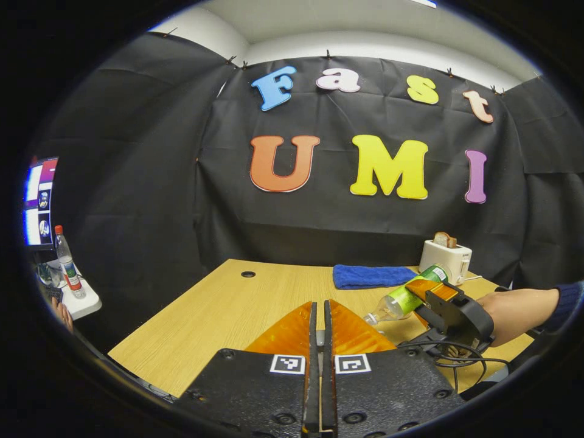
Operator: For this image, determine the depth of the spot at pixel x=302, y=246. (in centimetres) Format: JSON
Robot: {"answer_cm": 78.2}
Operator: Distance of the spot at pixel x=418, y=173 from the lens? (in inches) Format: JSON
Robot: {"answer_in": 26.0}
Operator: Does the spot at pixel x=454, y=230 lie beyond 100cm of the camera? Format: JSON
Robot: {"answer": false}
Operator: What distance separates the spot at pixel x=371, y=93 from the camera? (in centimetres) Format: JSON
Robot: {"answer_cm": 70.3}
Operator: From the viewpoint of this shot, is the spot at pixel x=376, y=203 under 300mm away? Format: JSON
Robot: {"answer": false}
